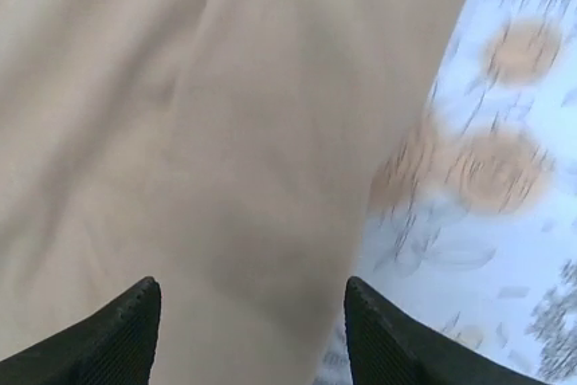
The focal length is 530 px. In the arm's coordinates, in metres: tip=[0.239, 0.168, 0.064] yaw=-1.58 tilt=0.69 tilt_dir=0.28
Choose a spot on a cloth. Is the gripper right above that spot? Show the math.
Cloth: pixel (94, 94)
Spot straight below the gripper: (284, 242)
Offset right in the picture ~ -0.073 m
Offset up in the picture ~ 0.054 m
Picture right, in the arm's axes = (cos(yaw), sin(yaw)) = (cos(-1.58), sin(-1.58)) = (-0.009, -1.000)
Picture up, in the arm's axes = (-sin(yaw), cos(yaw)) = (1.000, -0.009)
Move = offset right * picture right + offset up * picture up = -0.073 * (-0.009, -1.000) + 0.054 * (1.000, -0.009) = (0.055, 0.073) m
Target = tip + move = (0.239, 0.168) + (0.055, 0.073) = (0.294, 0.241) m
Length of the move = sqrt(0.055**2 + 0.073**2) = 0.091 m
Lined up (within 0.02 m)? 0.091 >= 0.02, so no
